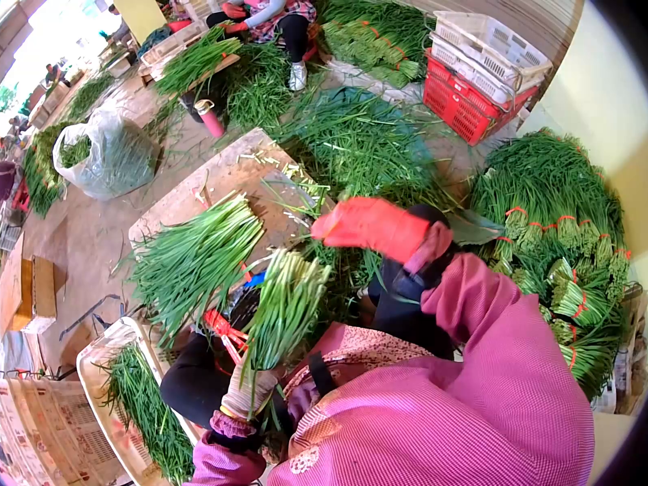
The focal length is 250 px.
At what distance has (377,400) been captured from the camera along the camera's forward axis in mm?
250

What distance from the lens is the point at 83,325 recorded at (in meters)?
0.87

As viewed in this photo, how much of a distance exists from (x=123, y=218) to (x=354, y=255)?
4.330ft

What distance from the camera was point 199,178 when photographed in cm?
73.9

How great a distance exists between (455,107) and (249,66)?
1087 millimetres

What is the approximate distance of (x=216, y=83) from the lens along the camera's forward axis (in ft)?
3.45

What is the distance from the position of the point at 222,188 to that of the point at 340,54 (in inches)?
51.07

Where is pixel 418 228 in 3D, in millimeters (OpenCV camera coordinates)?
(129, -20, 320)

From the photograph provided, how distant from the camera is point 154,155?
1.12 m

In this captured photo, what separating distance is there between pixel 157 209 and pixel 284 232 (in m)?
0.47

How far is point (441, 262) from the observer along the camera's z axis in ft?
1.03

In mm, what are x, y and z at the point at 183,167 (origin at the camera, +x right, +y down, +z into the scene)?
(-759, -423, 1162)

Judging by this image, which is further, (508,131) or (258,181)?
(508,131)

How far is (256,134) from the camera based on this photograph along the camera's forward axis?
0.77m

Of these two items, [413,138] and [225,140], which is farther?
[225,140]

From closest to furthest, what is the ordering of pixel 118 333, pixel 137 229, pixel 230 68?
pixel 118 333 → pixel 137 229 → pixel 230 68

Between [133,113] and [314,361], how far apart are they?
7.531 feet

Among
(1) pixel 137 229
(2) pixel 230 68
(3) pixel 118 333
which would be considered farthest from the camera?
(2) pixel 230 68

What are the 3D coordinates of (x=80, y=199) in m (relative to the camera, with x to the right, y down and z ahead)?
(-1.833, -0.349, 1.178)

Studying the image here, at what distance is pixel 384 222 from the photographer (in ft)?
1.09

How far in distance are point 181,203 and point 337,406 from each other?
0.73m

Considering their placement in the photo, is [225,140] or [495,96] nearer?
[495,96]

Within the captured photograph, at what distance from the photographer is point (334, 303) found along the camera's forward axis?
77.0 cm
